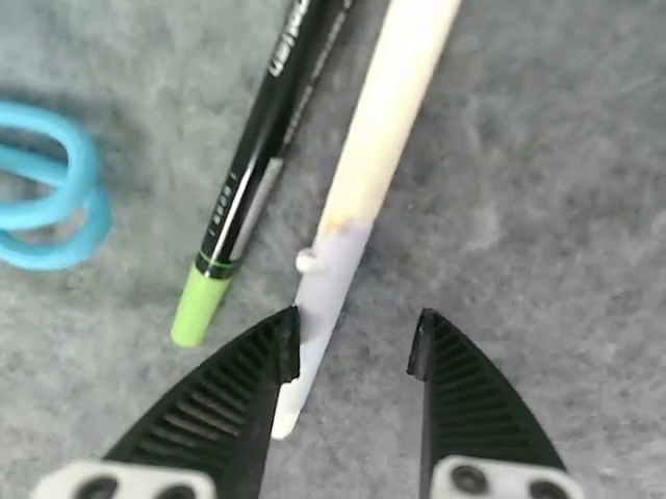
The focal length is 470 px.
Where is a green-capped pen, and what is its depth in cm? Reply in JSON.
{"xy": [260, 166], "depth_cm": 10.2}
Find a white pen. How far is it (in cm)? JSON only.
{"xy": [377, 145], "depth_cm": 9.8}
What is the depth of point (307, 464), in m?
0.16
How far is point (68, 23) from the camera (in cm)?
10.1
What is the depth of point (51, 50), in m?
0.10
